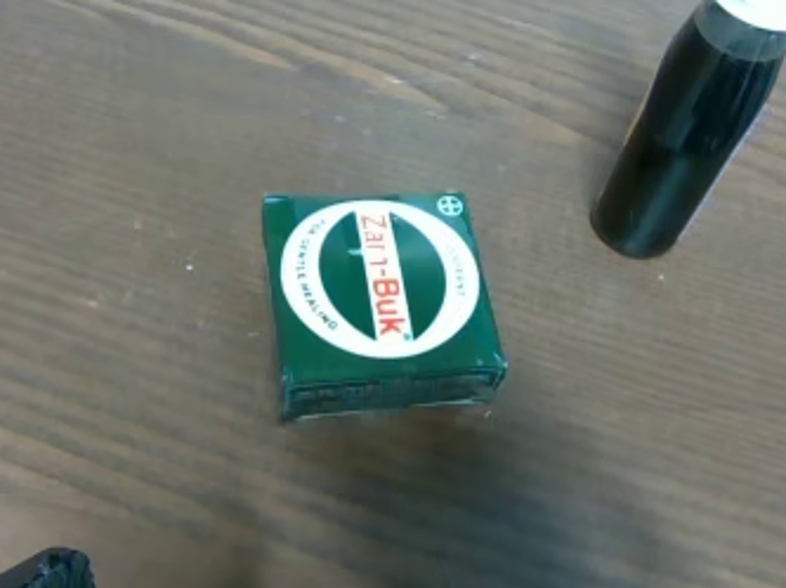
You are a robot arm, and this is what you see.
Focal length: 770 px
Would the small green box go between two walls 10 cm apart? Answer yes or no.

Yes.

